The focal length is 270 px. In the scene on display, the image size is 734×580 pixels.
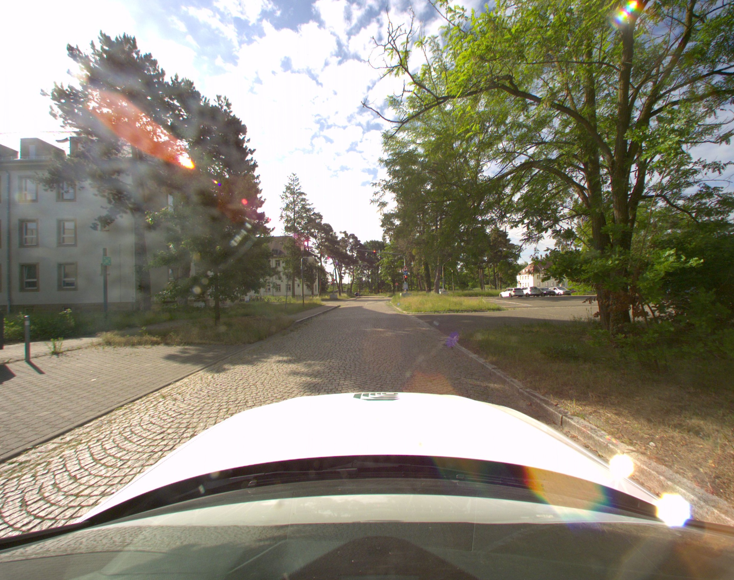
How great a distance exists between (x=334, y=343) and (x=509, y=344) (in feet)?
15.0

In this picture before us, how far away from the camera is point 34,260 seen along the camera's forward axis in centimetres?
2165

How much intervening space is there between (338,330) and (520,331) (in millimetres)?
6249

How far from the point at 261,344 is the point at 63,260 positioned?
24803 millimetres

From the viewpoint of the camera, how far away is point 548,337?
22.6 ft

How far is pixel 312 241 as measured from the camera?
54.6 meters

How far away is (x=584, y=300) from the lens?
4.52m

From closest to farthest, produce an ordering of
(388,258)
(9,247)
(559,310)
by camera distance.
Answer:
(559,310) < (9,247) < (388,258)

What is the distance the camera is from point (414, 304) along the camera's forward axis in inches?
791

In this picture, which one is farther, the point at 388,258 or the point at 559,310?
the point at 388,258

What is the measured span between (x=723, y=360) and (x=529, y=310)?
13403 mm

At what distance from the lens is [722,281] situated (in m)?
5.68

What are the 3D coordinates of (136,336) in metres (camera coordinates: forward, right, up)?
(9.61, -8.23, -1.66)

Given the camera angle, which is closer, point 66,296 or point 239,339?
point 239,339

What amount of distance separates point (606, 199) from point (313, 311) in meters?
18.7

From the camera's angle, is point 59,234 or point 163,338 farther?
point 59,234

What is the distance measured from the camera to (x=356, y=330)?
1052cm

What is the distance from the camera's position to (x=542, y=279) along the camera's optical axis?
451 centimetres

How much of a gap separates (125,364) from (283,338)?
4.21m

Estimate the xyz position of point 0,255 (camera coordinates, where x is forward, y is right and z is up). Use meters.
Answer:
(21.70, -29.34, 2.57)

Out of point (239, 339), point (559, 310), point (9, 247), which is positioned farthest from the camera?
point (9, 247)

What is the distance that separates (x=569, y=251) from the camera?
4.70m

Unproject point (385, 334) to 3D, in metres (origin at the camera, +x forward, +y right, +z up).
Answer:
(9.73, 0.48, -1.60)
